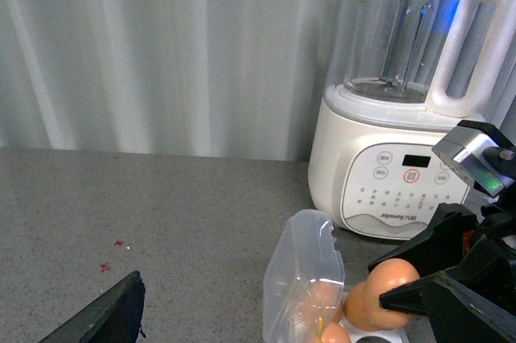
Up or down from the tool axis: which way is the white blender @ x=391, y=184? down
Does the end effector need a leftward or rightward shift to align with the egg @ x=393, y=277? right
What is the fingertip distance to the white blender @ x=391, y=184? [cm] approximately 35.6 centimetres
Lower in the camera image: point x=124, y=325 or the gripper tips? point x=124, y=325
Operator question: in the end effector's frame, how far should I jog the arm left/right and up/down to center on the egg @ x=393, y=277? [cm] right 9.9 centimetres / down 10.6 centimetres
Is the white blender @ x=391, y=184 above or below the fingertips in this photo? above
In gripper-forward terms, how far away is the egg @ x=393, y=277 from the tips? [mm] approximately 127 millimetres
